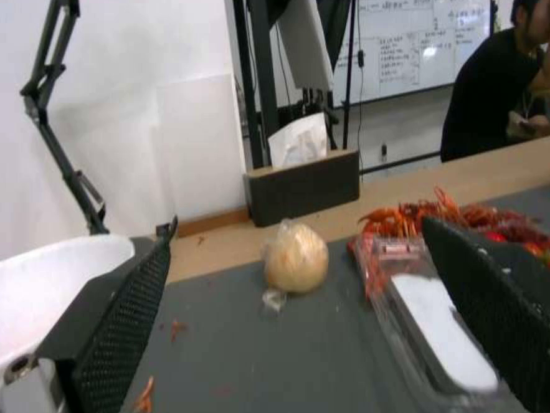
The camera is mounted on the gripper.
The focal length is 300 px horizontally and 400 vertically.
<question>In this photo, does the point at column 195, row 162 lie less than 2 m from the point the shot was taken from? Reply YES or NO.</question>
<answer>YES.</answer>
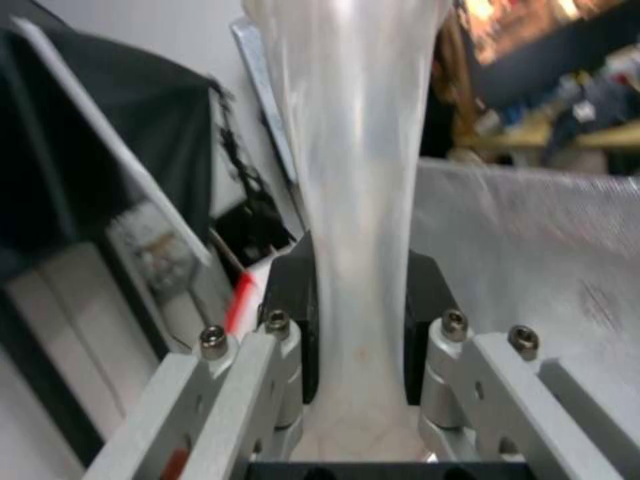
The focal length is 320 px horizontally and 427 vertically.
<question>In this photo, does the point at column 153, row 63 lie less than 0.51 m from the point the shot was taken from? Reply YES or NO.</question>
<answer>NO.</answer>
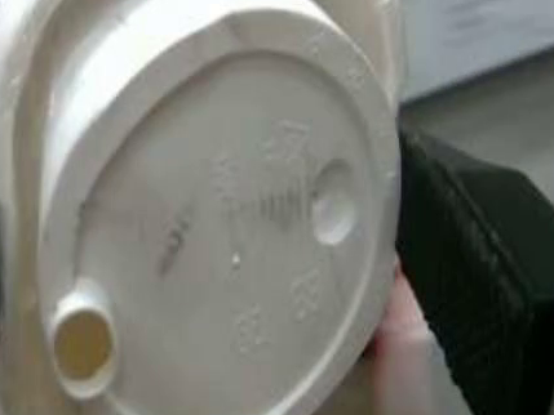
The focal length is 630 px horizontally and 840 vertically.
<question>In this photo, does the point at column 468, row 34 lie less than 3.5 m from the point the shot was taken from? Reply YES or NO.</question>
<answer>YES.</answer>
